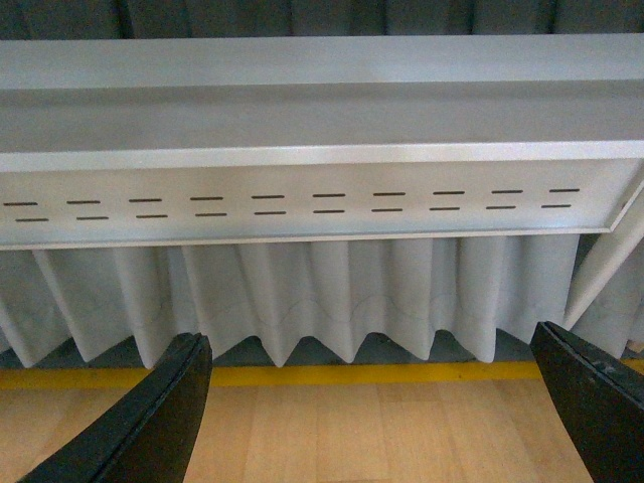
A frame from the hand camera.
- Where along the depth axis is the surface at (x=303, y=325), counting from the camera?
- 0.788 m
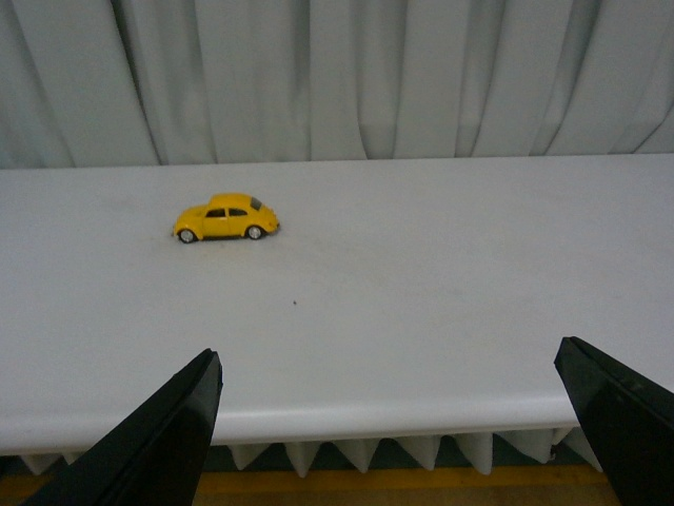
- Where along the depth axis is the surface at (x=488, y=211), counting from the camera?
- 0.579 m
